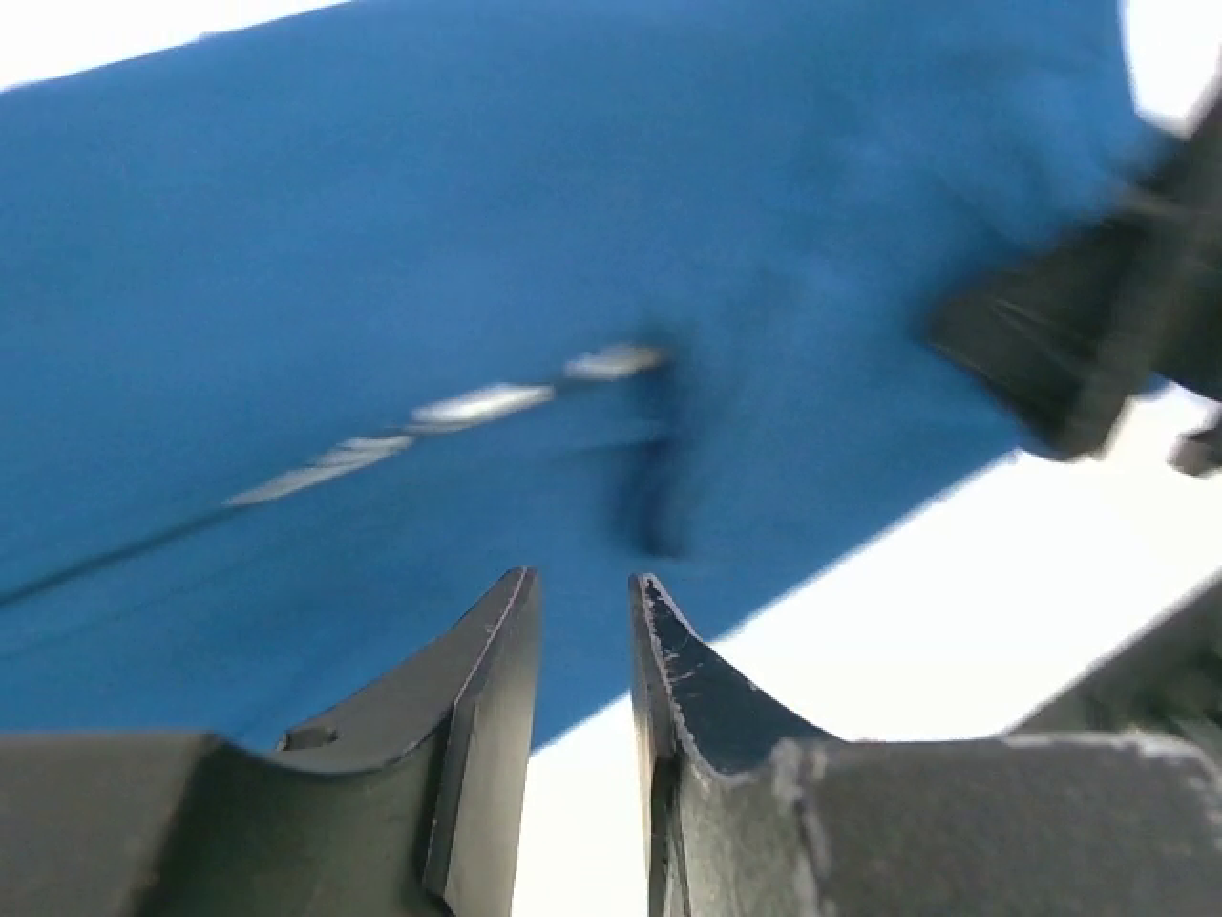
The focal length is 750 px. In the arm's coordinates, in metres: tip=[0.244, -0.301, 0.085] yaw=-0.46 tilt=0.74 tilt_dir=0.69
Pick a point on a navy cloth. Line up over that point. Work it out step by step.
Navy cloth: at (287, 234)
Where the gripper would land: (503, 508)
Gap right in the picture: about -0.052 m
Gap up in the picture: about 0.074 m
Picture right, in the arm's axes = (cos(yaw), sin(yaw)) = (cos(-0.46), sin(-0.46)) = (0.896, -0.444)
Picture up, in the arm's axes = (-sin(yaw), cos(yaw)) = (0.444, 0.896)
Move = gap right * picture right + gap up * picture up = -0.052 * (0.896, -0.444) + 0.074 * (0.444, 0.896) = (-0.014, 0.089) m
Goal = tip + move = (0.244, -0.301) + (-0.014, 0.089) = (0.230, -0.212) m
Distance to move = sqrt((-0.014)^2 + 0.089^2) = 0.090 m
Lined up already (within 0.02 m)? 0.090 >= 0.02, so no
